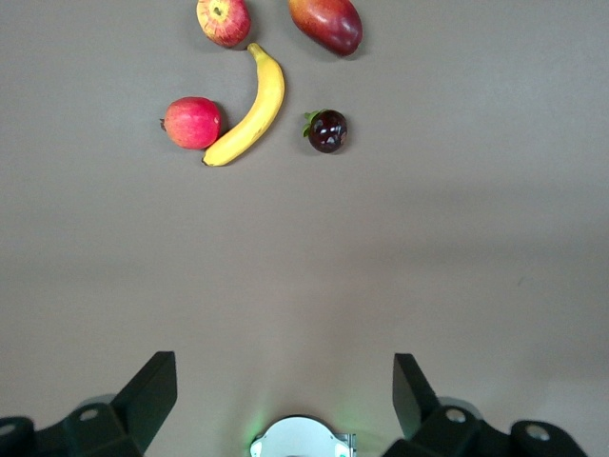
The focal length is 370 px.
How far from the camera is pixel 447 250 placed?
609 mm

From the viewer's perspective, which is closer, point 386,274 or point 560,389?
point 386,274

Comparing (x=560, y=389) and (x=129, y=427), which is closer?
(x=129, y=427)

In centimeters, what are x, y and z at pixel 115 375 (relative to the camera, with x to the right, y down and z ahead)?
(-36.7, 27.3, 69.9)

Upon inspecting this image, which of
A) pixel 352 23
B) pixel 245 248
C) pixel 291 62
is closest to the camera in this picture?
pixel 352 23

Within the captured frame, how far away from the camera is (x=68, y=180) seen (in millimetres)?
608

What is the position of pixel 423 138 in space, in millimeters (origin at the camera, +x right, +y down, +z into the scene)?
(179, -145, 566)

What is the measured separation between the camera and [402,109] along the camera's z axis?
55.7cm

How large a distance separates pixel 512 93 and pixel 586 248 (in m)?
0.281

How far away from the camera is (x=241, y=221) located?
0.612 meters

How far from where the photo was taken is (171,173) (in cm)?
59.8

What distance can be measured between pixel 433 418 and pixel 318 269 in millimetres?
523

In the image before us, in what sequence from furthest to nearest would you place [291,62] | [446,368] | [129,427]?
[446,368]
[291,62]
[129,427]

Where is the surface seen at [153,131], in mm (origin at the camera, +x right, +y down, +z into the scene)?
(-244, -160, 583)

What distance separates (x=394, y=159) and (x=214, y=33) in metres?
0.313

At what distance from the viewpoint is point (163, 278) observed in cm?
64.4

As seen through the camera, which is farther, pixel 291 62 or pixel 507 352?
pixel 507 352

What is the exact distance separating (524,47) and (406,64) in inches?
6.67

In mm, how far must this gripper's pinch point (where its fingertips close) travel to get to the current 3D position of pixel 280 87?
457

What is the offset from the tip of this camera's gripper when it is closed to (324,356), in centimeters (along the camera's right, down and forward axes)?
(4.0, 16.3, 50.5)

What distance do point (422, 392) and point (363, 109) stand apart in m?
0.505

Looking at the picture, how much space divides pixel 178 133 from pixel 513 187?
514 millimetres

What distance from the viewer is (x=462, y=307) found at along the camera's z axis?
63.3cm

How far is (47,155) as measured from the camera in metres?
0.599

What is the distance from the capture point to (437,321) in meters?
0.641

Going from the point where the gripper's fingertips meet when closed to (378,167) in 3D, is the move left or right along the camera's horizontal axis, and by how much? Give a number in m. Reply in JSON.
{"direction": "right", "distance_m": 0.121}

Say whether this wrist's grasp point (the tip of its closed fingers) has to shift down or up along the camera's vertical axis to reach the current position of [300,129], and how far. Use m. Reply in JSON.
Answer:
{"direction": "up", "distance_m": 0.223}
